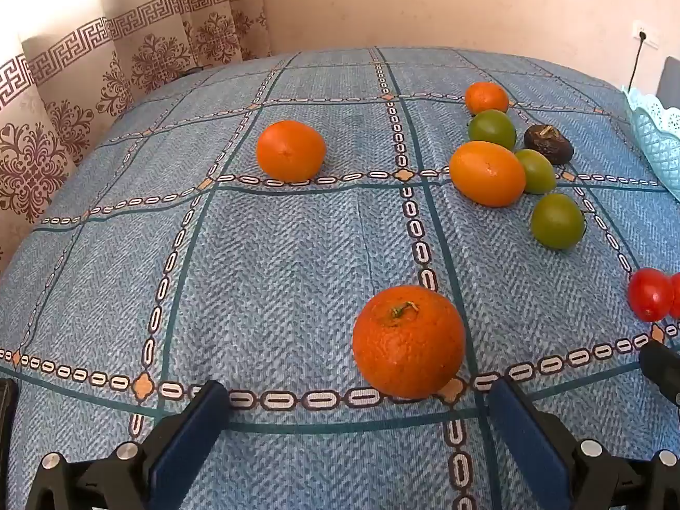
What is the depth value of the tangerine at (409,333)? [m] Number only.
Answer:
0.092
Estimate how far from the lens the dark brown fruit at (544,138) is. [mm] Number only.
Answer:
183
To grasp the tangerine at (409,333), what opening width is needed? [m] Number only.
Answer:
0.036
